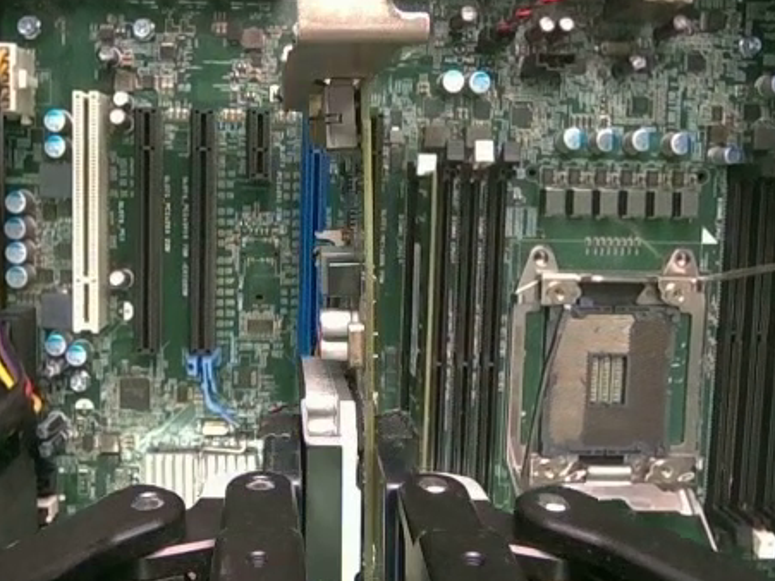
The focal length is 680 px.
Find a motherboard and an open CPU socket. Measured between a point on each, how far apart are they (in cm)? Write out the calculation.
Motherboard: pixel (244, 256), depth: about 25.6 cm
Open CPU socket: pixel (600, 379), depth: about 26.3 cm
Offset in the image plane: about 14.6 cm
Depth offset = 26.3 - 25.6 = 0.7 cm
Total distance = sqrt(offset in the image plane^2 + depth offset^2) = sqrt(14.6^2 + 0.7^2) = 14.6 cm
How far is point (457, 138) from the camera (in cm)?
25.5
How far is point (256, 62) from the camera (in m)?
0.25
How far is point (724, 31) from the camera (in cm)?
25.6
